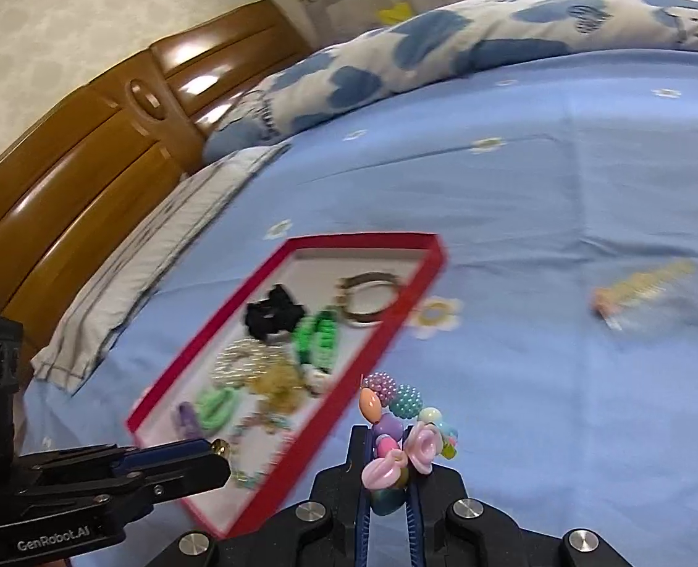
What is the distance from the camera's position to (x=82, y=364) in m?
0.550

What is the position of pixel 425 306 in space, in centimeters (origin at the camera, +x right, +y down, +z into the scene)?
(6.1, 1.8, 29.6)

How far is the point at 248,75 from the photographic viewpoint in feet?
4.441

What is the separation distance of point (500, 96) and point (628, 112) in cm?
25.2

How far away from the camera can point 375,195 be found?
1.627 ft

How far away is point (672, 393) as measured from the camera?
0.480ft

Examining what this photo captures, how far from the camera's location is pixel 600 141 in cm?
35.9

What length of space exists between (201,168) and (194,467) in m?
1.217

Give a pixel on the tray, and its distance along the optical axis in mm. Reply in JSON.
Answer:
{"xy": [314, 446], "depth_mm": 226}

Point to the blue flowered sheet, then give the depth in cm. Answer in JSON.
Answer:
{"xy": [622, 397], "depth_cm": 16.2}

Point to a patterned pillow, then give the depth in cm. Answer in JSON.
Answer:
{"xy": [530, 51], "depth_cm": 65.1}

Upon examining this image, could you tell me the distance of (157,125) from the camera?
3.543ft

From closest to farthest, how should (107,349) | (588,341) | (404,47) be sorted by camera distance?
(588,341) → (107,349) → (404,47)

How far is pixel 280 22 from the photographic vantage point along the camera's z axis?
1.490m

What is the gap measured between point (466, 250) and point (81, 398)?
611 millimetres

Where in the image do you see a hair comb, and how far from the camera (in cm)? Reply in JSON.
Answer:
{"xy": [641, 286], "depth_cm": 20.4}

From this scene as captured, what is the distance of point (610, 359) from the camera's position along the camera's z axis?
0.603 feet

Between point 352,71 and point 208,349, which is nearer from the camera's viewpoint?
point 208,349

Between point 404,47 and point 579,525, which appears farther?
point 404,47

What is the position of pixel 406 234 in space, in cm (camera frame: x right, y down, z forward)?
(5.2, -4.5, 34.3)

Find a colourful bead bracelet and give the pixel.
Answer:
[400,422]

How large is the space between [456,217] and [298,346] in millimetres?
202
